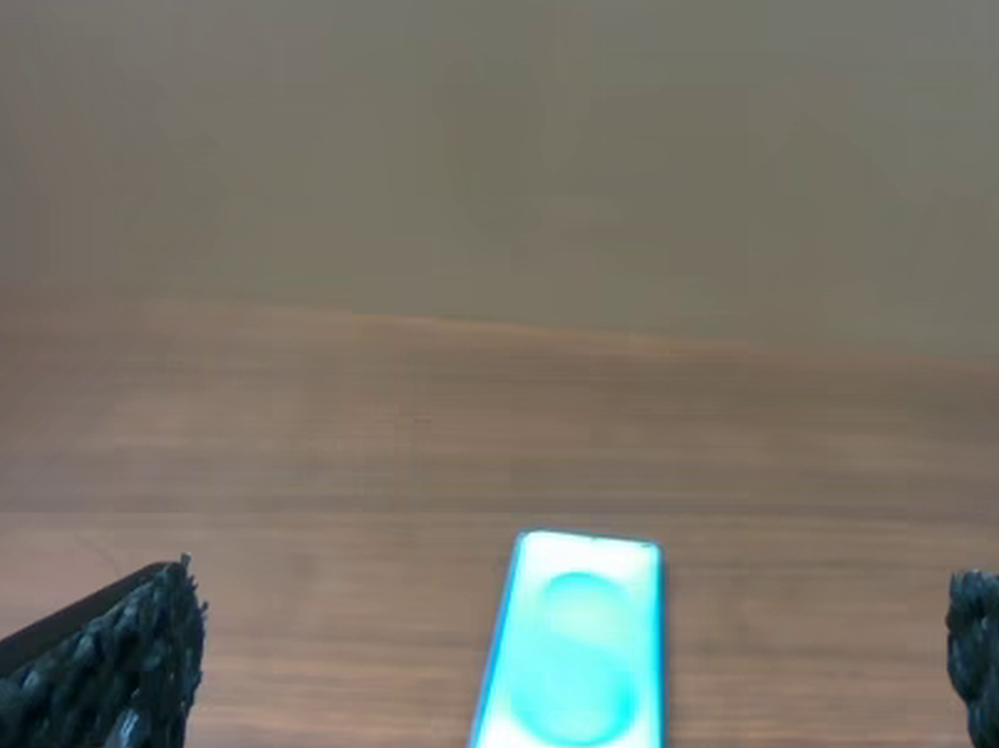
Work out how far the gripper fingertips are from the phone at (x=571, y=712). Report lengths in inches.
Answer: 9 in
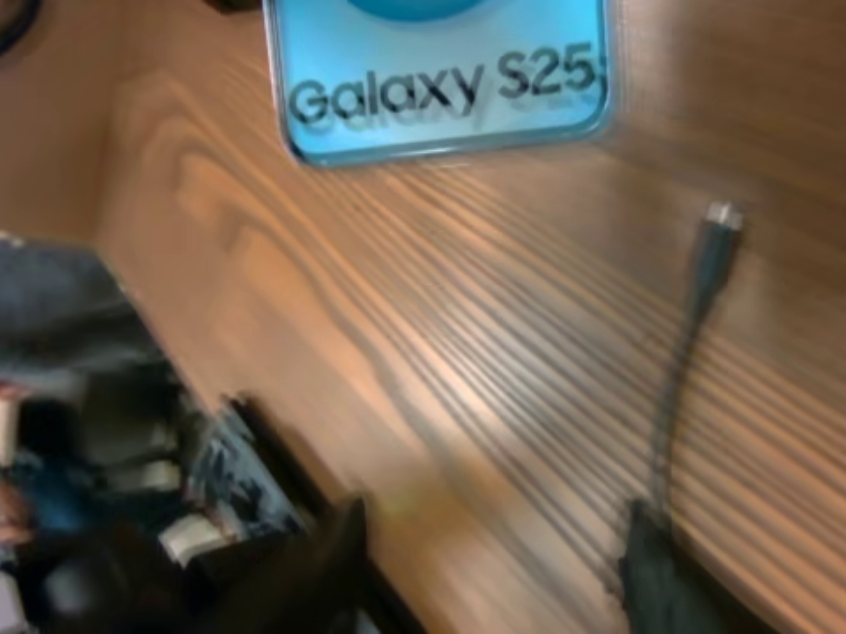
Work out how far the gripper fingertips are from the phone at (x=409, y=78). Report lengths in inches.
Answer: 3 in
